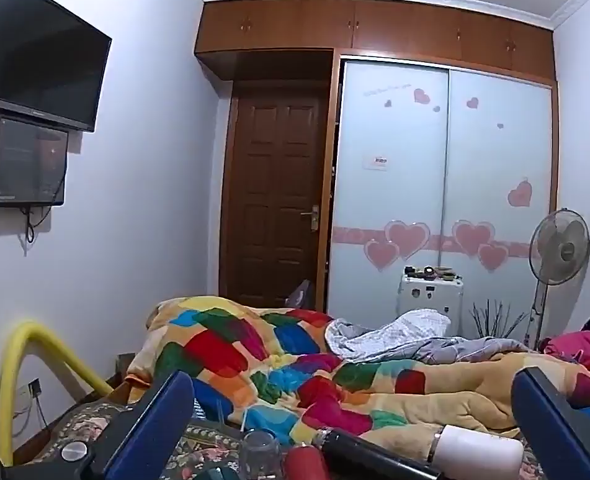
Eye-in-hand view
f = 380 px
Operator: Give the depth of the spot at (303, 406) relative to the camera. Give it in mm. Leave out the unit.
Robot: 904
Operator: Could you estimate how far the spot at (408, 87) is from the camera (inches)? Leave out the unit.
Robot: 89.7
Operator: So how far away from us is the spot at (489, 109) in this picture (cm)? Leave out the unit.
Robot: 218.0
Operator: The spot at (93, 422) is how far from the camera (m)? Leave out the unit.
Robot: 0.669
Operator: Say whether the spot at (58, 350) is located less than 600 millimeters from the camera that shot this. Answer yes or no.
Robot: No
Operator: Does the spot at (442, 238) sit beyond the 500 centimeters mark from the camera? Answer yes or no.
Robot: No
